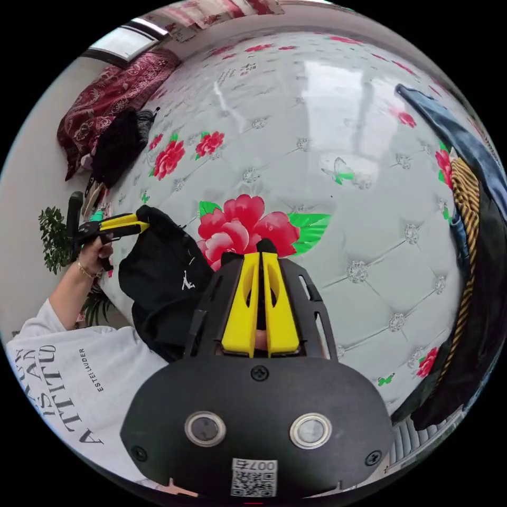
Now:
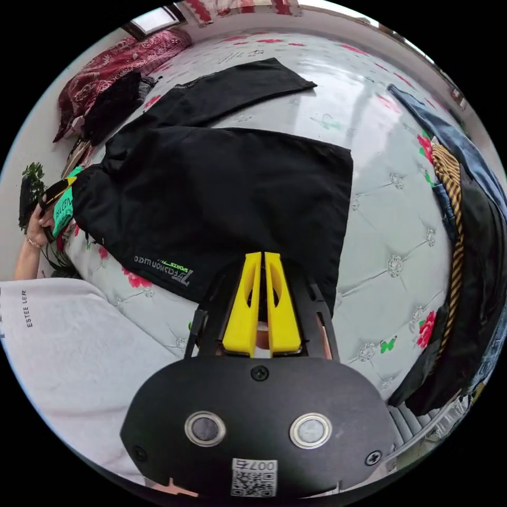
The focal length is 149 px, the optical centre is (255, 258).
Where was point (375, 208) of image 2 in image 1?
[383, 274]
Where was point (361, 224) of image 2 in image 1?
[367, 292]
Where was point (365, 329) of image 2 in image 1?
[365, 370]
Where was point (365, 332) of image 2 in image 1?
[365, 373]
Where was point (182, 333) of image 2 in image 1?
hidden
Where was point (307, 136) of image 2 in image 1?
[317, 199]
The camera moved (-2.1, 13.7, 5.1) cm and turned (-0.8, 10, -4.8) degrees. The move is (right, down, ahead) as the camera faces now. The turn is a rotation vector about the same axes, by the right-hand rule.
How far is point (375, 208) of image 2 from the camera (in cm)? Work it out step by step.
Same point in image 1: (383, 274)
Lens distortion: too large to triangulate
Depth ≈ 21.1 cm
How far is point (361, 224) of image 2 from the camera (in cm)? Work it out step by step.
Same point in image 1: (367, 292)
Lens distortion: too large to triangulate
Depth ≈ 21.7 cm
